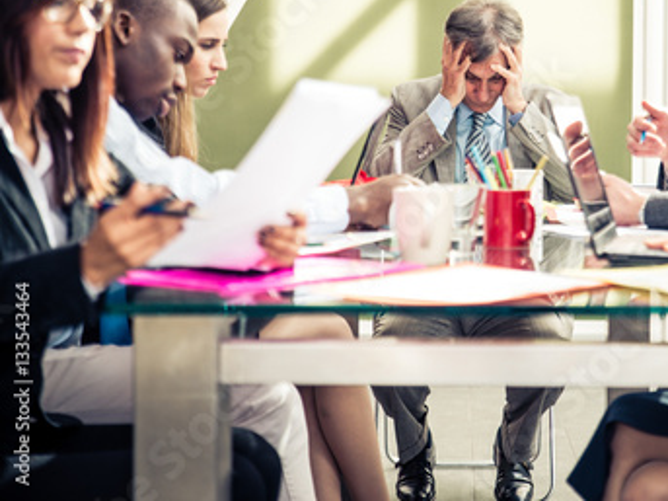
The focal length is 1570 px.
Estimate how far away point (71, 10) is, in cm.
201.1
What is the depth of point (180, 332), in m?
1.754
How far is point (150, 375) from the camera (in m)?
1.754
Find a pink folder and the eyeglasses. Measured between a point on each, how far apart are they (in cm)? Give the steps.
Pink folder: pixel (263, 281), depth ≈ 190.3 cm
Eyeglasses: pixel (71, 6), depth ≈ 201.2 cm
Difference across the image ≈ 43.4 cm
Depth difference = 201.2 - 190.3 = 10.9 cm
Total distance = √(difference across the image² + depth difference²) = √(43.4² + 10.9²) = 44.7 cm
